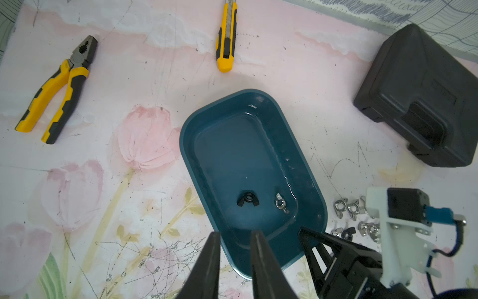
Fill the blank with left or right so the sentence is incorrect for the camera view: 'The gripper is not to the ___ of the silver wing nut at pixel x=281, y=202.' Left
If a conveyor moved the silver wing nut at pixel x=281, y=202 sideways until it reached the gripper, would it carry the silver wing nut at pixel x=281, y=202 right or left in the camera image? Left
